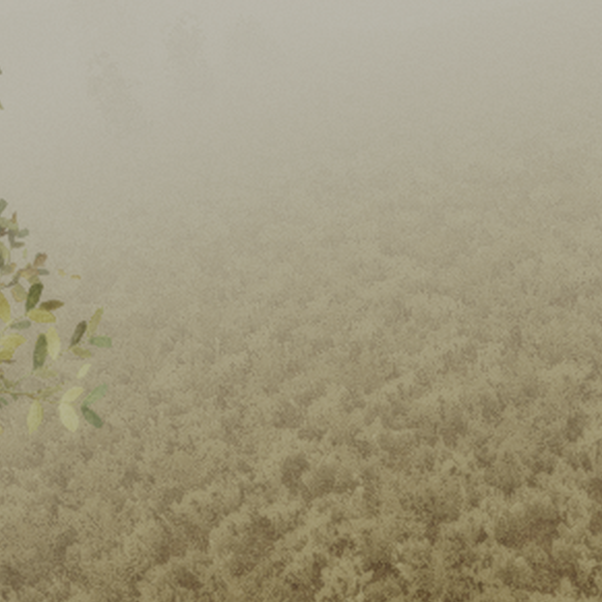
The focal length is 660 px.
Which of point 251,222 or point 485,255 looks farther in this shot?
point 251,222

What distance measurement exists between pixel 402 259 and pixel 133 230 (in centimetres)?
791

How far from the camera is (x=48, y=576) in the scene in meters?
7.72

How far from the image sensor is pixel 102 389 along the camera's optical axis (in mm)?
2816

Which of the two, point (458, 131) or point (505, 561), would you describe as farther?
point (458, 131)

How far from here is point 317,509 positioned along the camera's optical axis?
7609 millimetres

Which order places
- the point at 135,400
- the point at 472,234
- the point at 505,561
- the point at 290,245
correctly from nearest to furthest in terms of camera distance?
the point at 505,561
the point at 135,400
the point at 472,234
the point at 290,245

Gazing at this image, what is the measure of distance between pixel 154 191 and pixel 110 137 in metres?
10.6

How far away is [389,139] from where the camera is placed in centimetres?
1949

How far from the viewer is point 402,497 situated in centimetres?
696

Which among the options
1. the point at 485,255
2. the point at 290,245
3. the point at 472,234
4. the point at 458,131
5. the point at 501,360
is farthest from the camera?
the point at 458,131

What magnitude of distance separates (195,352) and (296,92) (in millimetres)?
21375

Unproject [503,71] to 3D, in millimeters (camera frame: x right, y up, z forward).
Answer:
(8144, 9227, 26146)

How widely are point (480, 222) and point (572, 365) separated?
246 inches

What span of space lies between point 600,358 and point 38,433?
7.97 m

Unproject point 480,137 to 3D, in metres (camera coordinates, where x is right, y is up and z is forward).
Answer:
(5.01, 4.56, 18.16)

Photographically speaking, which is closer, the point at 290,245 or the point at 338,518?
the point at 338,518

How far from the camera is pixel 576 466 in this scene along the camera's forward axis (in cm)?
752

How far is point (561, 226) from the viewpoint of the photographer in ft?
40.3

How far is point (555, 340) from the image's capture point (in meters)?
8.74

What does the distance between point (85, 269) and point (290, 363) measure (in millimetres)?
7254

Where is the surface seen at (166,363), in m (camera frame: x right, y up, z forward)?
(-2.17, -1.00, 10.85)
